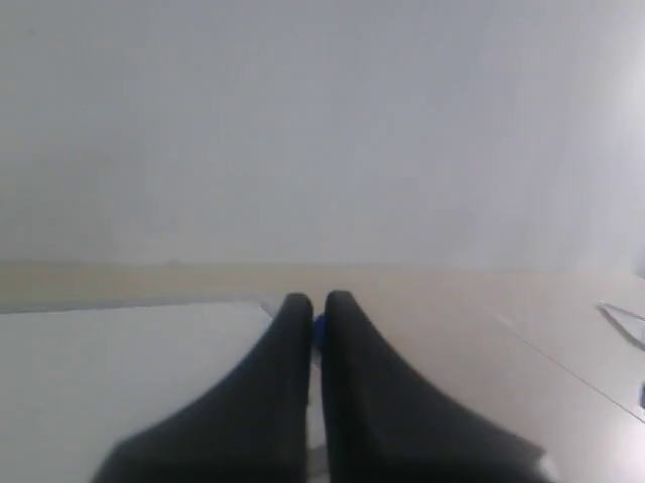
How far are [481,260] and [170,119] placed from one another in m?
0.874

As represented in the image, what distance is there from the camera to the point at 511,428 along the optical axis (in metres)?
0.638

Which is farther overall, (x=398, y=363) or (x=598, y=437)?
(x=598, y=437)

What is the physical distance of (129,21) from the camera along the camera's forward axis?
1.907 feet

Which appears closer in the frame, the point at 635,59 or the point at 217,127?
the point at 217,127

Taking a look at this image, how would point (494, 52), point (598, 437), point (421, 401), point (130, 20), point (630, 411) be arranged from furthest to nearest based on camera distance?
point (494, 52), point (630, 411), point (598, 437), point (130, 20), point (421, 401)

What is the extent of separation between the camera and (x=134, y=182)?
67.4 cm

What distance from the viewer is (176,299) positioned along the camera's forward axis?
2.223 ft

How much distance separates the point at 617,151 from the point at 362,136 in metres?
0.863

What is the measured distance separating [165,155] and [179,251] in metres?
0.161

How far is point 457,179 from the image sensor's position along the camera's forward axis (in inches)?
40.73

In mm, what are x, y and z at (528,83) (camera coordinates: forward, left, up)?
(1007, -419, 275)

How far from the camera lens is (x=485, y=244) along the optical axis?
3.999 feet

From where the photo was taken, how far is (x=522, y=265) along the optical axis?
1.372 metres

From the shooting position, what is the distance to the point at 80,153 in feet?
2.024

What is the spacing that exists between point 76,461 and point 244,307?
1.087ft

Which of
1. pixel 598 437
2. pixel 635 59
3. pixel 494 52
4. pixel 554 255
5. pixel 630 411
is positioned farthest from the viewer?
pixel 554 255

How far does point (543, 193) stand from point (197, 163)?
35.43 inches

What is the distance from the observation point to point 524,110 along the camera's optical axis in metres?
1.042

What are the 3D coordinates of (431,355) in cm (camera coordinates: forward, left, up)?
(75.2, -16.8, -20.7)

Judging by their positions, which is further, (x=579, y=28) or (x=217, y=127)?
(x=579, y=28)

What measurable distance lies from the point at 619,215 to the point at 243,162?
1286mm

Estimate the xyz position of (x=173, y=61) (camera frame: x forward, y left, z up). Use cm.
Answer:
(62.7, 18.4, 19.8)
